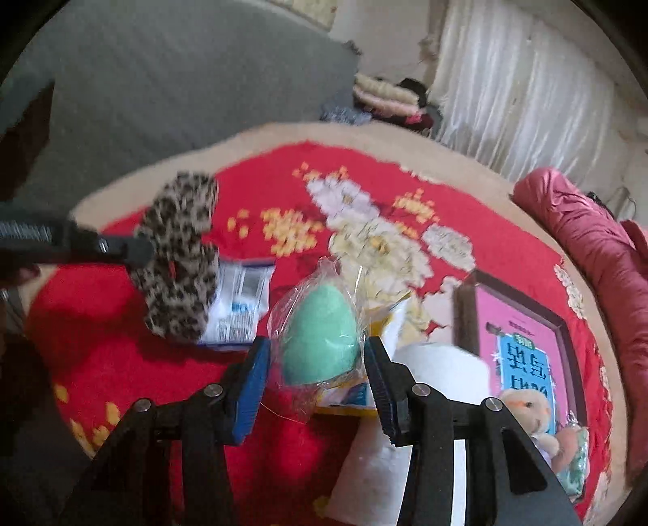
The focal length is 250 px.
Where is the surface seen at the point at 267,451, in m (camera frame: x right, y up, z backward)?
(-0.036, -0.120, -0.139)

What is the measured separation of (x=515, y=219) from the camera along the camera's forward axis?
0.640 meters

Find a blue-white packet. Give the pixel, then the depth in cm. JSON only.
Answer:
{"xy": [243, 308], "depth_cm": 20.6}

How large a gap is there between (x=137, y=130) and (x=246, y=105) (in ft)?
1.390

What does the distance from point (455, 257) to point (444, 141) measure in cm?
250.1

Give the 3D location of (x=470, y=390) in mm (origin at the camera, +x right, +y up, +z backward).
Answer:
(92, -69, -121)

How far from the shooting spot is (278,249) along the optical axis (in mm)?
292

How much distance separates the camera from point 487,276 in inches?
11.21

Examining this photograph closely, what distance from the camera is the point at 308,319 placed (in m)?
0.107

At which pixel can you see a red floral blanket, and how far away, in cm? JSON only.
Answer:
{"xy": [122, 344], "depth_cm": 16.3}

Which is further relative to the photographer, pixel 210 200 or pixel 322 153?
pixel 322 153

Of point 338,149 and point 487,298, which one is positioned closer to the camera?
point 487,298

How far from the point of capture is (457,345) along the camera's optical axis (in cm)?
23.0

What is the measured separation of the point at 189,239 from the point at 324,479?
0.580 feet

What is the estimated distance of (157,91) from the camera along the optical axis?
1.252ft

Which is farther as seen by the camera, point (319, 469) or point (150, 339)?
point (150, 339)

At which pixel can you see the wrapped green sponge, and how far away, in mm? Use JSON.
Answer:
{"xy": [320, 340], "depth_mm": 101}

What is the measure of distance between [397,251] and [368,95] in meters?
1.691

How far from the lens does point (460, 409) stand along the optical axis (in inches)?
2.54

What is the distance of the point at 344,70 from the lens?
3.899 ft
